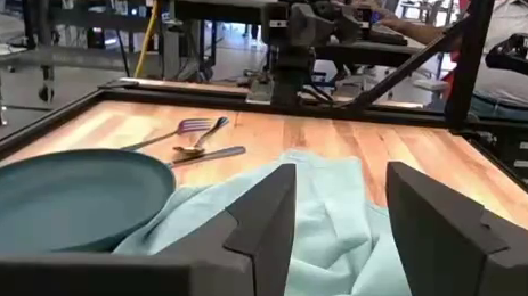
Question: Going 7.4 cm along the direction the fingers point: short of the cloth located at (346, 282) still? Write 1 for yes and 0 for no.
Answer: 1

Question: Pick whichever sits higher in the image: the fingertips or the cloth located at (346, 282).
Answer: The fingertips are higher in the image.

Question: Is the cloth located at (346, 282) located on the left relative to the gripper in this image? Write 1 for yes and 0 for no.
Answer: 0

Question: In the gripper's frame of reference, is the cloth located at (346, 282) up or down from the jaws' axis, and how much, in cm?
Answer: In the gripper's frame, the cloth located at (346, 282) sits relative to its pointing line, up or down, at 19.3 cm down.

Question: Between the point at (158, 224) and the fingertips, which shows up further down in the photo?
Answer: In the photo, the point at (158, 224) appears further down.

